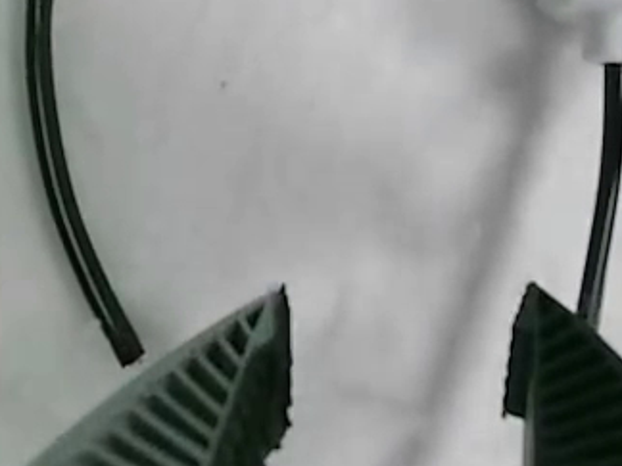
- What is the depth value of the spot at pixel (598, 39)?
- about 0.128 metres
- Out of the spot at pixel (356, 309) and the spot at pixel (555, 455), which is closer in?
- the spot at pixel (555, 455)
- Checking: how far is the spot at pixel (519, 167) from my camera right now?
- about 0.151 metres
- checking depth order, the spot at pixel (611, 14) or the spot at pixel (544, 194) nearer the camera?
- the spot at pixel (611, 14)
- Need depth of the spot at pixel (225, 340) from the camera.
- about 0.118 metres
